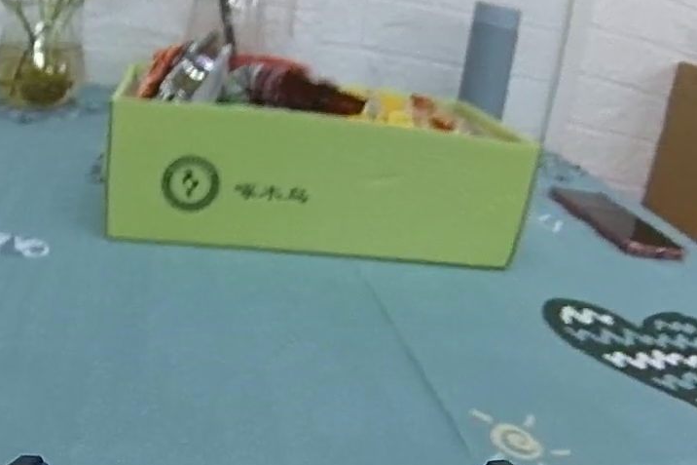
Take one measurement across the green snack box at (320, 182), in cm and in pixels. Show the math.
Physical span: about 9.0 cm
Endpoints: (314, 253), (326, 116)
Span in pixels = sqrt((326 - 314)^2 + (253 - 116)^2) = 138 px
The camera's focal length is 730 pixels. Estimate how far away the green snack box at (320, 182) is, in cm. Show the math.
Distance from the camera = focal length * physical span / span in pixels = 730 * 9.0 / 138 = 47.6 cm
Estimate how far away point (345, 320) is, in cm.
40.1
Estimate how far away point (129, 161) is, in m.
0.433
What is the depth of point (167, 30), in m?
0.902
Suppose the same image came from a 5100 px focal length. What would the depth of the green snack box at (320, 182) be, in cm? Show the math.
Distance from the camera = focal length * physical span / span in pixels = 5100 * 9.0 / 138 = 332.6 cm
